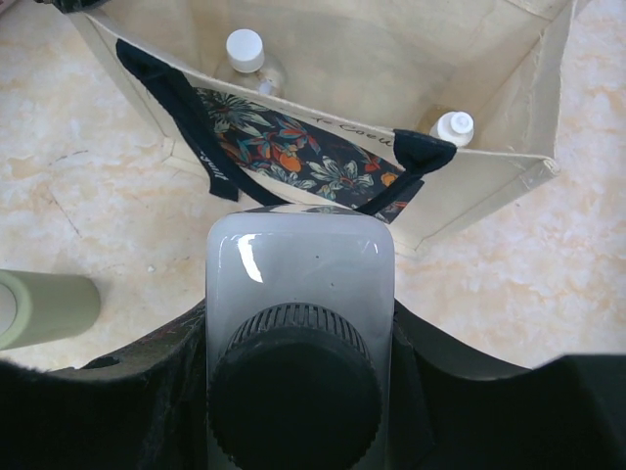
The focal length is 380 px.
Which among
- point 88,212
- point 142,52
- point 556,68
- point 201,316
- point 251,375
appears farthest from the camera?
point 88,212

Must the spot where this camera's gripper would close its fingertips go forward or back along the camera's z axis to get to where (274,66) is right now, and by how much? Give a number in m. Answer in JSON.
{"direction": "forward", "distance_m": 0.221}

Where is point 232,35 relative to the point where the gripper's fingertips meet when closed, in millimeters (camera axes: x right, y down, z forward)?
(-64, -190, 171)

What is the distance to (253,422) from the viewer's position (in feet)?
0.24

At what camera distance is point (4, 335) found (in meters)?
0.31

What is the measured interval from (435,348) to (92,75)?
554mm

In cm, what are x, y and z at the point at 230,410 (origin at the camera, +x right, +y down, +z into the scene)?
(-1.6, 3.3, 7.3)

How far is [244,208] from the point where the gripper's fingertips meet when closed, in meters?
0.33

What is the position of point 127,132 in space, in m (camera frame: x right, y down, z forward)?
(-0.230, -0.131, 0.474)

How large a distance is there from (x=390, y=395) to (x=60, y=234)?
1.584 feet

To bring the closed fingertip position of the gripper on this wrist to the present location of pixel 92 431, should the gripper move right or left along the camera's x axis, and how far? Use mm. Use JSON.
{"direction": "left", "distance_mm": 26}

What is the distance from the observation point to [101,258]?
44.8 cm

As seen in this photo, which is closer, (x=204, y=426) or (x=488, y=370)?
(x=488, y=370)

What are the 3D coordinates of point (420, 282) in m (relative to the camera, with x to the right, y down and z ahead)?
(0.129, 0.053, 0.463)

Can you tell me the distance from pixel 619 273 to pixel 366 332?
1.758ft

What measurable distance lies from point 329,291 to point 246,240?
0.02 m

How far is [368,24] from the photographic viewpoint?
1.258 ft

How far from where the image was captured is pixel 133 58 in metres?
0.23

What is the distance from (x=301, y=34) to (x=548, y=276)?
408 millimetres

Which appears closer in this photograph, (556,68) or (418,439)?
(418,439)

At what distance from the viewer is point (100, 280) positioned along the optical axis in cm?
44.4

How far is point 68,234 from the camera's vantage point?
0.45m

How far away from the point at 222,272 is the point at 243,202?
38.5cm

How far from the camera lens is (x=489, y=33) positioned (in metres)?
0.30

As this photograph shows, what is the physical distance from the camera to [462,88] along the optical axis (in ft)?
1.21

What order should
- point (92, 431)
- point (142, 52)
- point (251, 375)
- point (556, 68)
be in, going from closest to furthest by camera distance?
point (92, 431)
point (251, 375)
point (142, 52)
point (556, 68)

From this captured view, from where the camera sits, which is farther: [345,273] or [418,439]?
[345,273]
